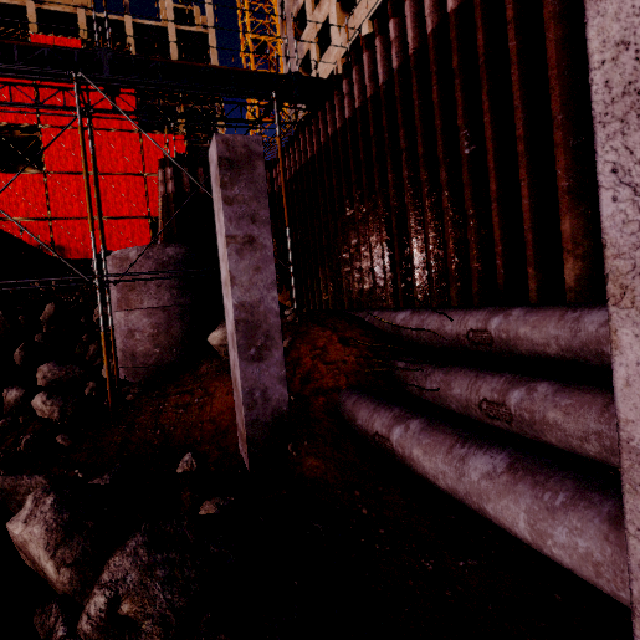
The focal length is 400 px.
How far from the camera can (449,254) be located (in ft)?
21.4

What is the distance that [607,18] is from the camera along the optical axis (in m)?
0.76

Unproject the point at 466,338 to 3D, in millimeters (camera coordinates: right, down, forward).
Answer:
(1966, 245, 5375)

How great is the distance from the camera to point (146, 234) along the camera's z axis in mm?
36707

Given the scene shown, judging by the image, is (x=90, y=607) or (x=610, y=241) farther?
(x=90, y=607)

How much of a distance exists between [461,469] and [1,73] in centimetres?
971

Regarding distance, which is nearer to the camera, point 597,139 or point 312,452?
point 597,139

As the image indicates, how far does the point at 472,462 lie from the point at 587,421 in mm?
1026

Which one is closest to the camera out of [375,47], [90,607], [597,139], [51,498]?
[597,139]

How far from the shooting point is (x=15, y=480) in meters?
3.15

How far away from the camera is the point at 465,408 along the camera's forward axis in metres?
4.72

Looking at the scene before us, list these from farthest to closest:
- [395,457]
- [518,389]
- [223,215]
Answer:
[223,215] > [395,457] > [518,389]

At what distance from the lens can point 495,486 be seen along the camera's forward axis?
9.98 ft

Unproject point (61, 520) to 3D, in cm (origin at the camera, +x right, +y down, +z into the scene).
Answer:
(-148, 114, 229)

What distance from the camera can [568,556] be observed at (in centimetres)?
252

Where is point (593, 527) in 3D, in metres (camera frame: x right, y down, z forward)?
(1.60, 1.21, 2.39)

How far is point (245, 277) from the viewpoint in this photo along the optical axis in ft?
16.2

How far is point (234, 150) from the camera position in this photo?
486 cm

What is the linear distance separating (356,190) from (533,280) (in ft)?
16.7

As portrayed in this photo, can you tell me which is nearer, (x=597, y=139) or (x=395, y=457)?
(x=597, y=139)

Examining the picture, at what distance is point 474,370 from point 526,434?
906 millimetres

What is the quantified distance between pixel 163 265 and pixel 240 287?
6.08m

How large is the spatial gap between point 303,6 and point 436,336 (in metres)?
38.8
